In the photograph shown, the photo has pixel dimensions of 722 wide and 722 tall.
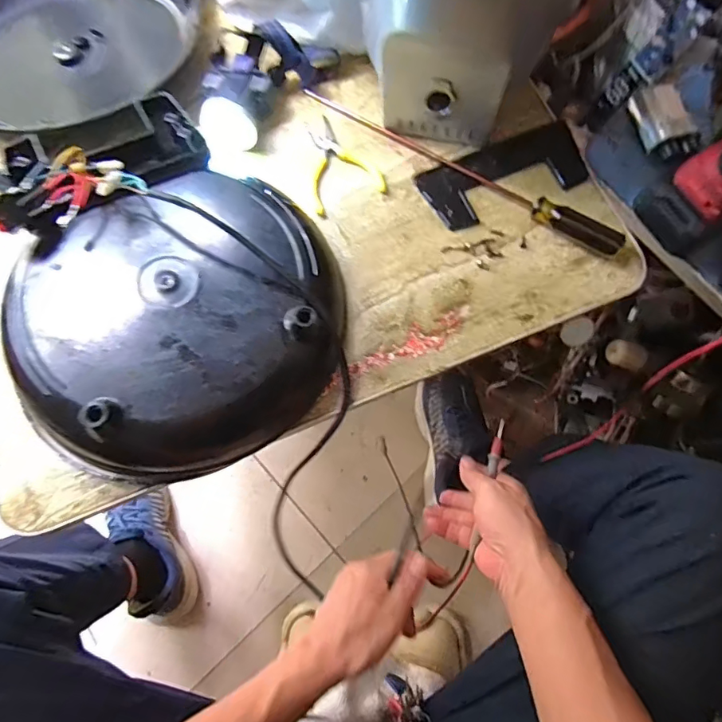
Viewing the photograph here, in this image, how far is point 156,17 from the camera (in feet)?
2.275

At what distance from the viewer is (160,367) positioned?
0.408 meters

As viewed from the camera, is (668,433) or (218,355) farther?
(668,433)

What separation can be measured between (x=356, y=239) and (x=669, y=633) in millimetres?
433

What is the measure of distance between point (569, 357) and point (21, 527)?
2.373 ft

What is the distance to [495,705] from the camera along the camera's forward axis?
18.04 inches

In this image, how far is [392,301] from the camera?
19.63 inches

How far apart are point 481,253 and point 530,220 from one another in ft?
0.206

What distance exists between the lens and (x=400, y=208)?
531mm

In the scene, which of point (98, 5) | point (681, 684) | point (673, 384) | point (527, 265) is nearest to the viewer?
point (681, 684)

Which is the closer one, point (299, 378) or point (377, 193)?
point (299, 378)

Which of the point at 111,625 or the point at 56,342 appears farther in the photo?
the point at 111,625

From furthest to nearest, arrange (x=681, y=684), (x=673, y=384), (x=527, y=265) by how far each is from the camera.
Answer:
(x=673, y=384), (x=527, y=265), (x=681, y=684)

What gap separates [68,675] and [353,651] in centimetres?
24.2

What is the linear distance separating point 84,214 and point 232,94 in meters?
0.219

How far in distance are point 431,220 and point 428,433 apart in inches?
17.72

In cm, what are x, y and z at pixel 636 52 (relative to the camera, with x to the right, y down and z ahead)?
(43.3, -48.4, 77.9)

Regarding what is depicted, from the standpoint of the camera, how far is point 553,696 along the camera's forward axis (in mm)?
370

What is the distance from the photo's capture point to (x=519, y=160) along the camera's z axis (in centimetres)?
54.3

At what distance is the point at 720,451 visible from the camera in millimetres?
774

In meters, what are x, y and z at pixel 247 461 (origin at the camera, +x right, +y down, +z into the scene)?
(-0.210, 0.187, 0.919)

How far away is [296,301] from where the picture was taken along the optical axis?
1.442 ft

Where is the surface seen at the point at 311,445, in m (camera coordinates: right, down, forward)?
(-0.093, 0.156, 0.922)
